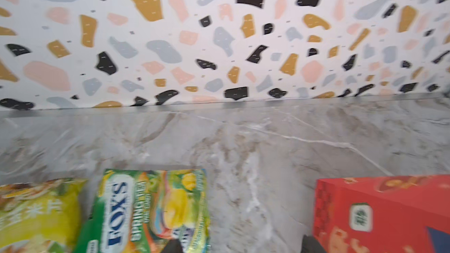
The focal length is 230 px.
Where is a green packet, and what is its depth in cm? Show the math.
Pixel: (149, 208)
Edges: (82, 225), (208, 226)
Span in pixels = √((208 − 82)² + (226 − 225)²) = 126 px
Physical span ≈ 15.0 cm
Depth = focal length × physical span ÷ span in pixels = 230 × 15.0 ÷ 126 = 27.4 cm
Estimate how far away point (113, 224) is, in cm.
27.8
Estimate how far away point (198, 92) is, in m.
0.458
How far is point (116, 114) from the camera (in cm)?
41.9
